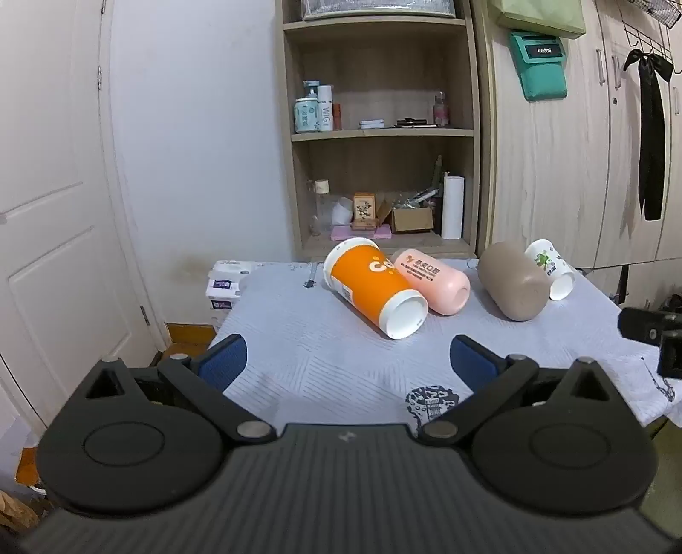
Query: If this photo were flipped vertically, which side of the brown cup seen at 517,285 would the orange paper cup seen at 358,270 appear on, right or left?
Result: Left
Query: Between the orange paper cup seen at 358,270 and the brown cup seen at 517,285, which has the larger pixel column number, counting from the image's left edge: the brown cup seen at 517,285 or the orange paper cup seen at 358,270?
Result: The brown cup
